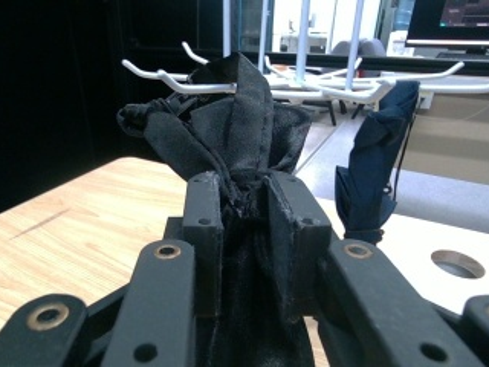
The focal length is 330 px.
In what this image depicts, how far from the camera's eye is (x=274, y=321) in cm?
8.9

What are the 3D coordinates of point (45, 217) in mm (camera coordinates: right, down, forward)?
(-270, 47, 426)

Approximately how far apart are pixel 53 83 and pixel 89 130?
236 millimetres

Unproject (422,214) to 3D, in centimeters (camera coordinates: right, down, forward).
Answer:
(89.4, 15.8, 175.4)

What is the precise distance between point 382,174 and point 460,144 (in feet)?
4.51

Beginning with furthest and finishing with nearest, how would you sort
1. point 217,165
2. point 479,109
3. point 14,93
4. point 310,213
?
1. point 479,109
2. point 14,93
3. point 217,165
4. point 310,213

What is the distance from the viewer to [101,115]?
1.35 meters

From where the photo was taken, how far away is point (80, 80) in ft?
4.03

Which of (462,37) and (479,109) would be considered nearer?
(479,109)

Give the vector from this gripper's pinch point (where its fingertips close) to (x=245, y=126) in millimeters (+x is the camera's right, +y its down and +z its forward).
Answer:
(1, -27, 5)

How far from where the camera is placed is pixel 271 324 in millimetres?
89

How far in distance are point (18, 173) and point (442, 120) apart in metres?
1.56

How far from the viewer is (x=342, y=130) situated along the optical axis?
3024 mm

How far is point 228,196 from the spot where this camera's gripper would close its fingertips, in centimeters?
1.1

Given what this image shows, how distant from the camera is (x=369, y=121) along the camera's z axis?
16.9cm

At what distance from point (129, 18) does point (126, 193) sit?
1075 millimetres

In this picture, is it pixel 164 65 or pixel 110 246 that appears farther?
pixel 164 65

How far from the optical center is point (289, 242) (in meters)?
0.08

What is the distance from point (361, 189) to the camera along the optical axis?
18.4 cm

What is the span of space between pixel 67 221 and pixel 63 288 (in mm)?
133

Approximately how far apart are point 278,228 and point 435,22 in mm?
1805

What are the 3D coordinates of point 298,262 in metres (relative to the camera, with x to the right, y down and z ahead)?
(0.012, 0.018, 0.079)

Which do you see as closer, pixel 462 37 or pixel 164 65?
pixel 164 65

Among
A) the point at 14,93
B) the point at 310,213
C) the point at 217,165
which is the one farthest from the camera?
the point at 14,93

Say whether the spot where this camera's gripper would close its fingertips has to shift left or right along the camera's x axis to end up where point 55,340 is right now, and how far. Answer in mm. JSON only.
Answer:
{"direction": "left", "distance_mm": 29}

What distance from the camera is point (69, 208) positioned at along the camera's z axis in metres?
0.45

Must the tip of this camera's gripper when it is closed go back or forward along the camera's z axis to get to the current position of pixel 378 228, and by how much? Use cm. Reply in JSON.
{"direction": "forward", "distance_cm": 8.5}
